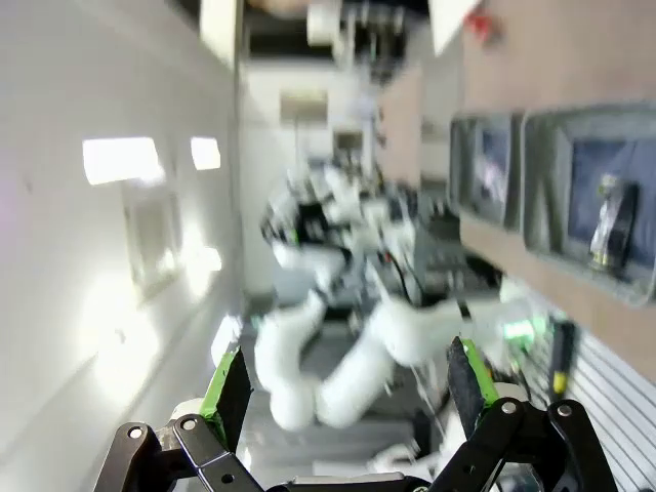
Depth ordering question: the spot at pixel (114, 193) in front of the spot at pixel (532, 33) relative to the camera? no
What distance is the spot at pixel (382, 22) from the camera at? approximately 414 cm
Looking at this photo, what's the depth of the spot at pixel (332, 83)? approximately 517 cm
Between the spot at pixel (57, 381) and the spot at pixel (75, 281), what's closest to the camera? the spot at pixel (57, 381)
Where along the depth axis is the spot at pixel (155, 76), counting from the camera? approximately 277 cm
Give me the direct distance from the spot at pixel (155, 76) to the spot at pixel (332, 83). approximately 304 cm
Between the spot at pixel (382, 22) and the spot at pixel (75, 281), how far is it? approximately 445 cm
